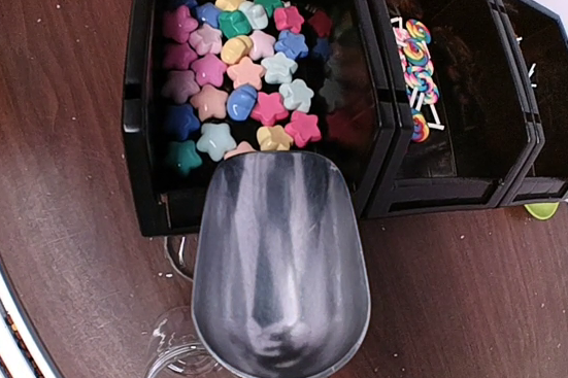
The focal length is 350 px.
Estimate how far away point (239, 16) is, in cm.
20.3
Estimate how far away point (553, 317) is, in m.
0.42
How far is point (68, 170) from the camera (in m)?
0.24
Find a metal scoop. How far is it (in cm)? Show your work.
Pixel: (280, 288)
Opposite edges: (193, 306), (369, 306)
Span in pixels = 369 − 193 = 176 px
Actual span ≈ 5.6 cm
Depth = focal length × actual span ÷ span in pixels = 350 × 5.6 ÷ 176 = 11.1 cm
